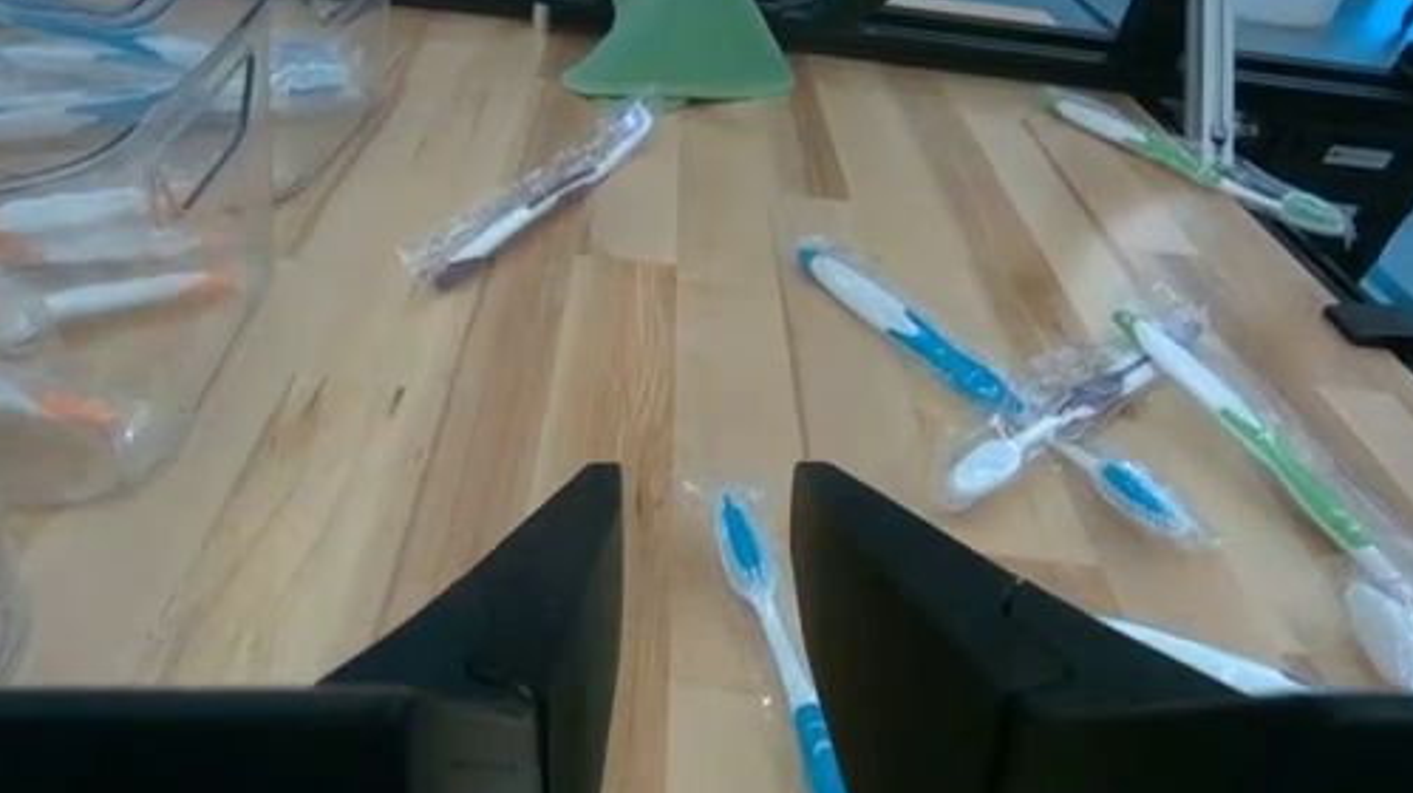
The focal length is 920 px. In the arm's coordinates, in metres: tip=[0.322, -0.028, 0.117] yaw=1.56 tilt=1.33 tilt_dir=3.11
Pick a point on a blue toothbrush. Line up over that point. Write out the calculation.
Blue toothbrush: at (771, 647)
Spot straight below the gripper: below the image
Error right in the image ≈ 0.037 m
Error up in the image ≈ 0.079 m
Image right, in the arm's axes = (cos(yaw), sin(yaw)) = (cos(1.56), sin(1.56)) = (0.011, 1.000)
Image up, in the arm's axes = (-sin(yaw), cos(yaw)) = (-1.000, 0.011)
Move = error right × image right + error up × image up = 0.037 × (0.011, 1.000) + 0.079 × (-1.000, 0.011) = (-0.079, 0.038) m
Target = tip + move = (0.322, -0.028) + (-0.079, 0.038) = (0.243, 0.010) m
Distance to move = √((-0.079)² + 0.038²) = 0.088 m
Lined up before the move (within 0.02 m)? 0.088 ≥ 0.02, so no
